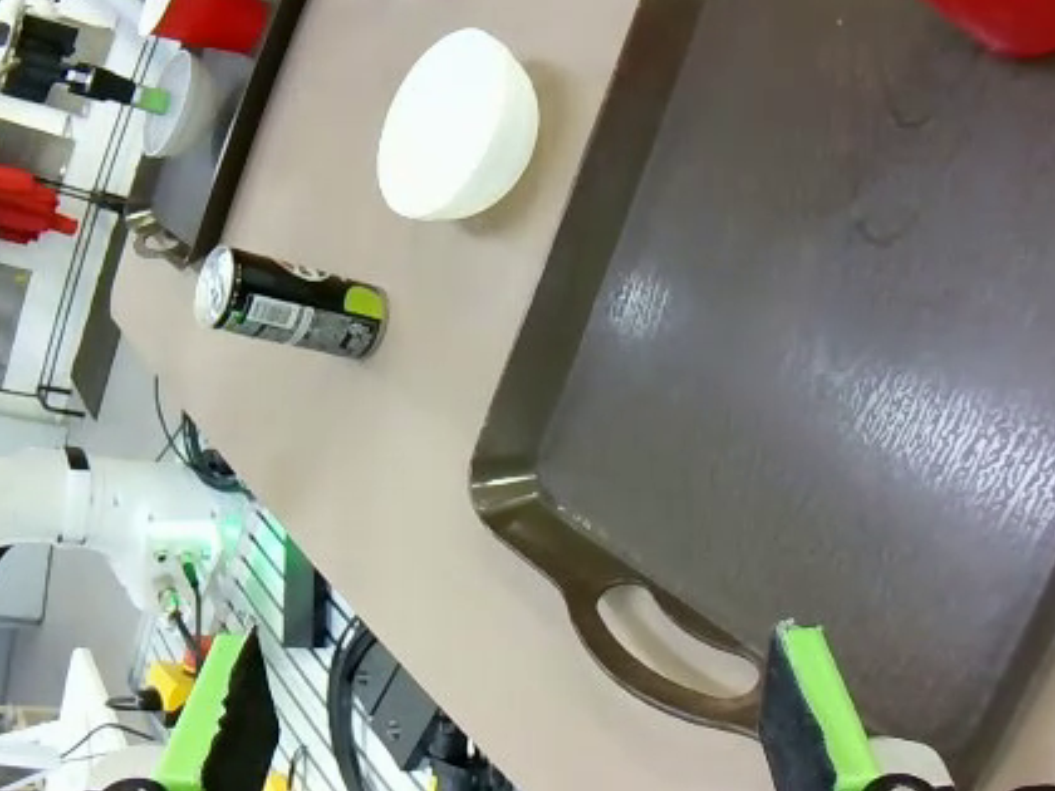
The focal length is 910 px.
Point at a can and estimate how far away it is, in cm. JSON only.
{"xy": [249, 295], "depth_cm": 52.3}
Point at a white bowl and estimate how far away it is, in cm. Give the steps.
Position in the image: (460, 119)
Endpoints: (417, 217), (503, 47)
Size in pixels = √((503 − 417)² + (217 − 47)²) = 191 px
Actual size ≈ 10.4 cm
Depth = focal length × actual size ÷ size in pixels = 910 × 10.4 ÷ 191 = 49.5 cm
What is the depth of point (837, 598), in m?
0.321
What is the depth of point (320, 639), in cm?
84.8
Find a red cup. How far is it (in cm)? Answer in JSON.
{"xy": [199, 6], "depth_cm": 78.1}
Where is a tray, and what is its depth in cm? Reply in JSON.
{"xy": [835, 370], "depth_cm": 33.9}
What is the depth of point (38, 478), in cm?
92.0
